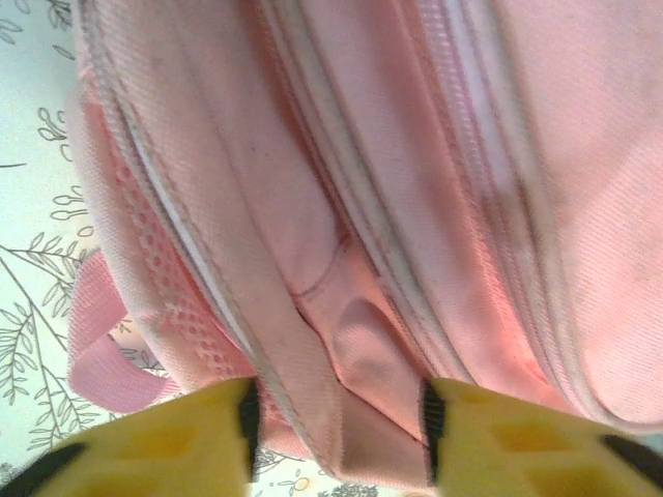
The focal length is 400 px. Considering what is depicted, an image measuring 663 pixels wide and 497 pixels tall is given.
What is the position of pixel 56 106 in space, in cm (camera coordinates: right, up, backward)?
(-9.0, 4.6, -12.9)

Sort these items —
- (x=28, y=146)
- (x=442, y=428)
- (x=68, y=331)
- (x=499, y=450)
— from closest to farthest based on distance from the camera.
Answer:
(x=499, y=450)
(x=442, y=428)
(x=28, y=146)
(x=68, y=331)

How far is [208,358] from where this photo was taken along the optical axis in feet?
0.370

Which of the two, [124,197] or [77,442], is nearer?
[77,442]

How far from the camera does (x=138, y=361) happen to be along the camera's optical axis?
165 mm

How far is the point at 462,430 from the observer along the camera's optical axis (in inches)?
2.79

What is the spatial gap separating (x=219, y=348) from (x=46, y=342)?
0.281ft

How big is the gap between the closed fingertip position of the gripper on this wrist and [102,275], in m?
0.101

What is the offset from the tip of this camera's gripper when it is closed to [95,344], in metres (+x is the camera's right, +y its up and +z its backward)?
(-0.093, -0.002, -0.058)

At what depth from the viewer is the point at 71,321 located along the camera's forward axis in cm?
14.5

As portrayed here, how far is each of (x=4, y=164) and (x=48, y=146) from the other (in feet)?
0.045

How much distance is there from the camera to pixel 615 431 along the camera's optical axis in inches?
2.62

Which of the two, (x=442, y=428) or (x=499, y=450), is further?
(x=442, y=428)

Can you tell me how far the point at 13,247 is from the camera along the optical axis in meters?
0.137

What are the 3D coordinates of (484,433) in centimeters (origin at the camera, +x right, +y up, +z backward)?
(2.5, -3.0, -6.6)

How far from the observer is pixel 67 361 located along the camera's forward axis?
0.508 feet

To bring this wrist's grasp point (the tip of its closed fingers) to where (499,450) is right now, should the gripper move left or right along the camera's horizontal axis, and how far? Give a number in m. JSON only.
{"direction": "right", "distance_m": 0.023}

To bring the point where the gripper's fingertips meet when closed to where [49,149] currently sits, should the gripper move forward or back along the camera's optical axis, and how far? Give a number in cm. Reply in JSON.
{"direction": "forward", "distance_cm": 3.8}

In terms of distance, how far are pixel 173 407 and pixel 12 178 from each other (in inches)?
4.20

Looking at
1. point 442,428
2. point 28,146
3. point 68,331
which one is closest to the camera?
point 442,428

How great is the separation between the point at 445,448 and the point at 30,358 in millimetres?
153

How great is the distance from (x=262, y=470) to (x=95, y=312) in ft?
0.413

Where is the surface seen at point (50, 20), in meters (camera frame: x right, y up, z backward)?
(-0.087, 0.070, -0.122)

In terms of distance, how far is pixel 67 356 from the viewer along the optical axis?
15.3 cm

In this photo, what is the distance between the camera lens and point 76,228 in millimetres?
142
